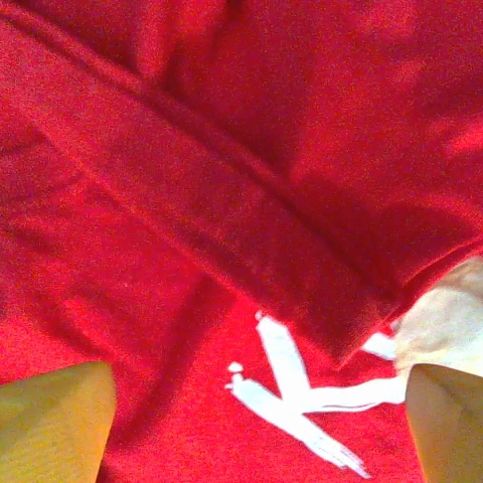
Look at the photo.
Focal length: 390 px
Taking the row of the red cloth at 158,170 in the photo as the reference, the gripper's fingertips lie below it.
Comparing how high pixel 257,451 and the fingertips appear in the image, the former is lower.
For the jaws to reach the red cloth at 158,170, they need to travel 3.6cm to the left, 3.2cm up and 6.6cm forward.
